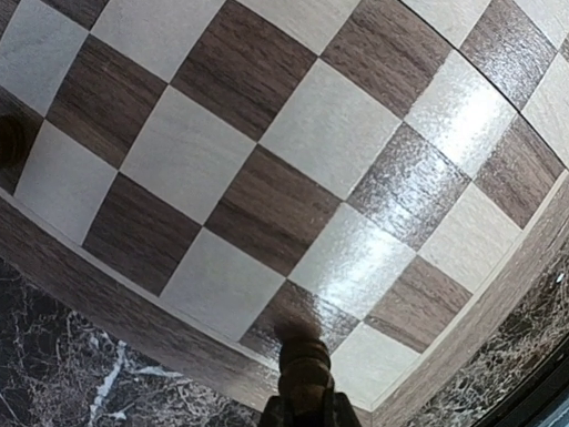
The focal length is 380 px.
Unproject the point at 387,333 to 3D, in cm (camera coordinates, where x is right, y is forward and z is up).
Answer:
(3.6, 12.6, -4.2)

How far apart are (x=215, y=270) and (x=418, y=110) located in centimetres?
7.8

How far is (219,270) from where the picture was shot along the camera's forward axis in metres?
0.12

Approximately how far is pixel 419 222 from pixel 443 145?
2.5cm

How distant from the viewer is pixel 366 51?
0.10 metres

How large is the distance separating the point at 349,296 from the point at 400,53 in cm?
7.7

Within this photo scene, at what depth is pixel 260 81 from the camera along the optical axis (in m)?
0.10

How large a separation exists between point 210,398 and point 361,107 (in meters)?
0.15

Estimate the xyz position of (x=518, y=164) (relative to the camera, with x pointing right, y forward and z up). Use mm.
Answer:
(78, 110, 16)

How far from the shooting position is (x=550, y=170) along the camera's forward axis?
0.11 m

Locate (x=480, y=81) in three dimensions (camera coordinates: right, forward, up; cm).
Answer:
(6.0, 10.2, 4.1)

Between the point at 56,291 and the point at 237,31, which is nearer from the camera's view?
the point at 237,31

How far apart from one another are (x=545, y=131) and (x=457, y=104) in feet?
0.12

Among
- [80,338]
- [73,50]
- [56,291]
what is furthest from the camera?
[80,338]

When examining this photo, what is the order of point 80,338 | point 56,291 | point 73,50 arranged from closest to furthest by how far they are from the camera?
point 73,50
point 56,291
point 80,338

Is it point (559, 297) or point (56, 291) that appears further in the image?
point (559, 297)

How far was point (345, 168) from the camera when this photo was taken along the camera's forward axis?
10.9 cm

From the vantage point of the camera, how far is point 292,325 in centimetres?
12.3

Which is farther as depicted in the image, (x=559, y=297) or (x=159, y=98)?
(x=559, y=297)

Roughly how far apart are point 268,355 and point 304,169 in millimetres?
66

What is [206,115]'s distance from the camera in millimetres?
103

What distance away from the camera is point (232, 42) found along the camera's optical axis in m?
0.10

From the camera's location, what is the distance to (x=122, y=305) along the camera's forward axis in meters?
0.12
